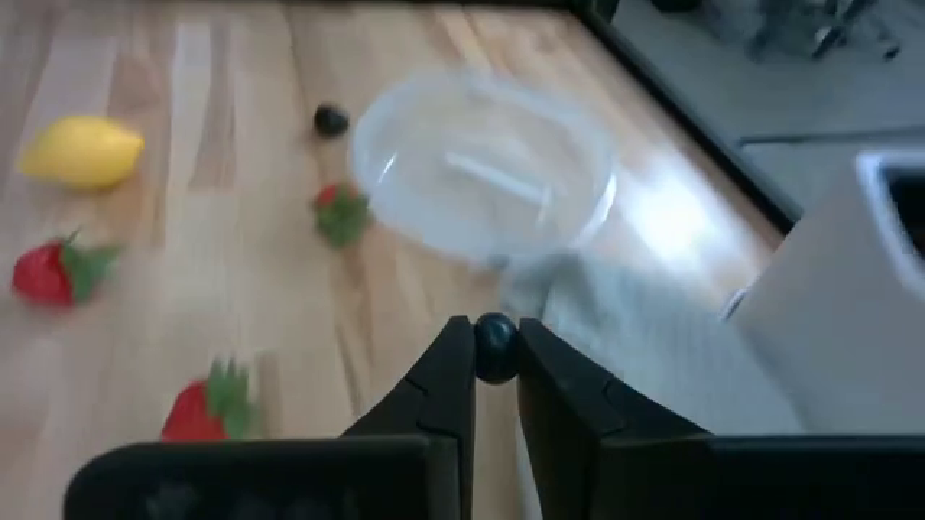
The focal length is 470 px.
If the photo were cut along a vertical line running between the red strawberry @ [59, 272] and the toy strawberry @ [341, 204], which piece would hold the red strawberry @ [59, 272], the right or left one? Left.
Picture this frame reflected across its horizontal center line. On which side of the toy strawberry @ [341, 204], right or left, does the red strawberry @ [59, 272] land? Left.
